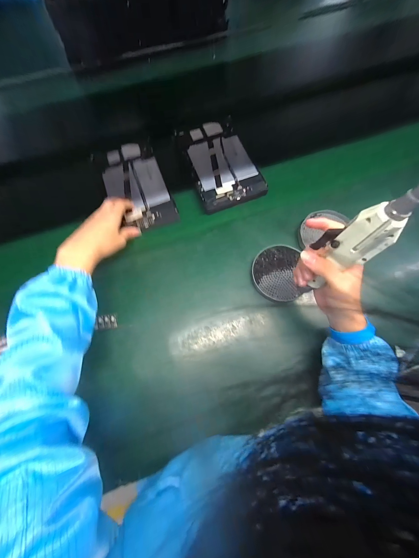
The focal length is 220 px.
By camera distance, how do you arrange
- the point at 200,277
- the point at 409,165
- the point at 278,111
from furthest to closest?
the point at 278,111, the point at 200,277, the point at 409,165

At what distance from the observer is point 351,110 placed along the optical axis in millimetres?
926

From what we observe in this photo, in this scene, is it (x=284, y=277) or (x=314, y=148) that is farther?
(x=314, y=148)

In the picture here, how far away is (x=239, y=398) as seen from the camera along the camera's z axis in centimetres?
43.3

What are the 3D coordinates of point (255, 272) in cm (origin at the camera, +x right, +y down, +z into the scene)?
(9.1, -1.3, 43.5)

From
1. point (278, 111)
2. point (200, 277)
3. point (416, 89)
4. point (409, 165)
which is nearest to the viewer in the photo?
point (409, 165)

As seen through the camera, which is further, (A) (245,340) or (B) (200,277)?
(B) (200,277)

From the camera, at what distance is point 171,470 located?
29.6cm

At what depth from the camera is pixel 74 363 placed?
0.306 meters

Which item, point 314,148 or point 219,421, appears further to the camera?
point 314,148

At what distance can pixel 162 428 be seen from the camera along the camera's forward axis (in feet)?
1.290

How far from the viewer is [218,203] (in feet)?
1.571

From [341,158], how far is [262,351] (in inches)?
16.12

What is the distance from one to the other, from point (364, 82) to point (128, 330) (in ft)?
5.030

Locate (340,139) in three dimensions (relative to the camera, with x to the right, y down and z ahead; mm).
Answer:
(586, -624, 980)

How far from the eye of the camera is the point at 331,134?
101.5 cm

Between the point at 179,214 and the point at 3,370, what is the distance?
386mm

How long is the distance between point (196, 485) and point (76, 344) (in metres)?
0.239

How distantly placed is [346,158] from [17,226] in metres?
0.876

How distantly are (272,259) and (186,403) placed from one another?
0.327 m

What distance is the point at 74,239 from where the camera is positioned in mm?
363

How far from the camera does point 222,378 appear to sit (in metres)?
0.447

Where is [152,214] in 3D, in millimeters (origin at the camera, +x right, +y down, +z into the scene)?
(-127, -143, 485)
